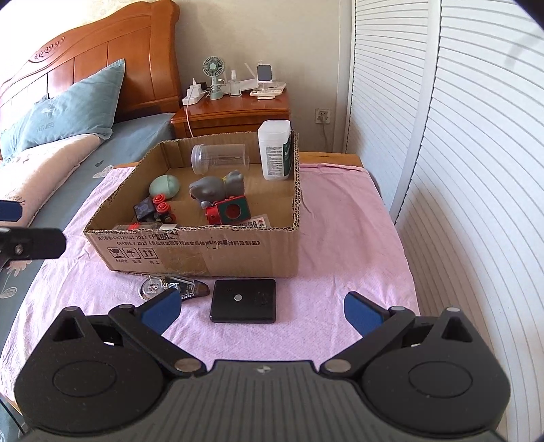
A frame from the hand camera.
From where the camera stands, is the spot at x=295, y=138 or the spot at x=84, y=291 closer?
The spot at x=84, y=291.
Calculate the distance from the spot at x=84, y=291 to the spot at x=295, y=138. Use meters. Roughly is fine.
0.39m.
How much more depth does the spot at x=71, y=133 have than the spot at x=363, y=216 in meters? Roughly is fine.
0.47m.
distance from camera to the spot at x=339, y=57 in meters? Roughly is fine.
1.01m.
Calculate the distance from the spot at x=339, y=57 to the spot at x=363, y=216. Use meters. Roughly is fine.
1.12m.
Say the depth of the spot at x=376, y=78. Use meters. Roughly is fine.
0.76m.
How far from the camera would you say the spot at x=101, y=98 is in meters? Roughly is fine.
0.83m.
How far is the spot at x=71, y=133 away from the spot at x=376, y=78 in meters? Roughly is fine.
1.28m.
